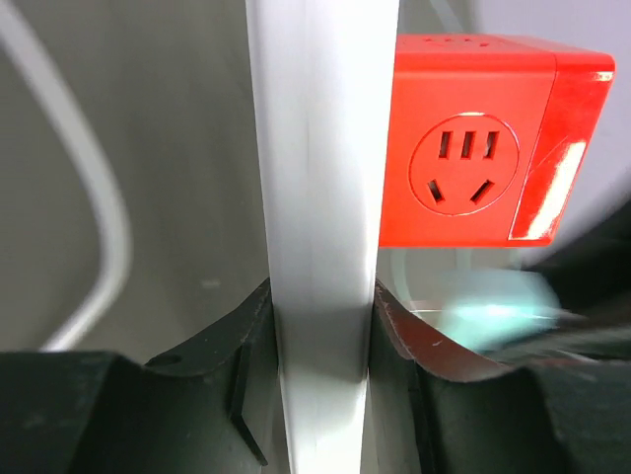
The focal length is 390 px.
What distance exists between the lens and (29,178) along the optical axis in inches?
7.17

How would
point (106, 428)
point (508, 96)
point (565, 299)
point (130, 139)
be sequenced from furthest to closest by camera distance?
point (130, 139)
point (565, 299)
point (508, 96)
point (106, 428)

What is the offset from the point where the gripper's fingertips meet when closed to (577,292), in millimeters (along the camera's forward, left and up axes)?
(24, -116, -6)

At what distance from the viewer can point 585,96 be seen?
11.0cm

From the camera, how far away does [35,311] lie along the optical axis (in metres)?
0.180

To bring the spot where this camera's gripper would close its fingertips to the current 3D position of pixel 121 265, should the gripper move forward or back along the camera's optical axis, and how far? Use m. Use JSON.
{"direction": "forward", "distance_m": 0.048}

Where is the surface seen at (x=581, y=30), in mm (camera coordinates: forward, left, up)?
(540, -370, 294)

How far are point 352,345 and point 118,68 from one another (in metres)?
0.202

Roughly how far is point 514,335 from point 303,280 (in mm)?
119

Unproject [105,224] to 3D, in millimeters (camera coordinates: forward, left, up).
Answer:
(203, 115, 7)

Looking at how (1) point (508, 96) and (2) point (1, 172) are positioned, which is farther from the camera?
(2) point (1, 172)

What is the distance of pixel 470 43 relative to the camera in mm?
124

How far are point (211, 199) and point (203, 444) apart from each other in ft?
0.661

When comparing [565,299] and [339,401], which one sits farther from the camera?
[565,299]

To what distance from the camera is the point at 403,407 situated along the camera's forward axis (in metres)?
0.073

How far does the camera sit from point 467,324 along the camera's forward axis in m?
0.169

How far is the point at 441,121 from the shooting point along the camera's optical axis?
0.112 m

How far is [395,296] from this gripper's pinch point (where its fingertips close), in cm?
23.9

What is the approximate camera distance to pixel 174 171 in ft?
0.760

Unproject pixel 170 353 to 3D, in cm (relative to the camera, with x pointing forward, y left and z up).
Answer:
(7.9, 3.1, -2.4)

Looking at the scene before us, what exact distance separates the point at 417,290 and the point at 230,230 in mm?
223

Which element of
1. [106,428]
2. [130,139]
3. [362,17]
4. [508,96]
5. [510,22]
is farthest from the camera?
[510,22]

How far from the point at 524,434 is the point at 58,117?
0.231m

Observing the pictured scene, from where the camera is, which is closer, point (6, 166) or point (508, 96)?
point (508, 96)

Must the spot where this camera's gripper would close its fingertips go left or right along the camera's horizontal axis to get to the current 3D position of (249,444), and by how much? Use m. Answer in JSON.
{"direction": "left", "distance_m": 0.017}

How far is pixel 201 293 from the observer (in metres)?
0.238

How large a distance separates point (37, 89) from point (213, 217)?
11.0 cm
